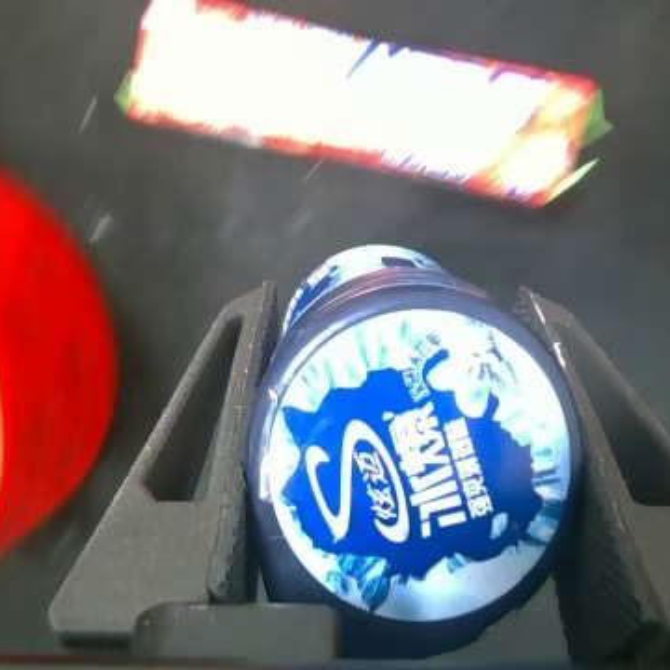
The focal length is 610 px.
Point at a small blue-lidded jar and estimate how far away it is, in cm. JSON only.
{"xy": [415, 436], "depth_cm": 8.8}
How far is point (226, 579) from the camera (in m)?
0.078
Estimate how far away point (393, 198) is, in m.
0.181
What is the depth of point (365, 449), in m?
0.087
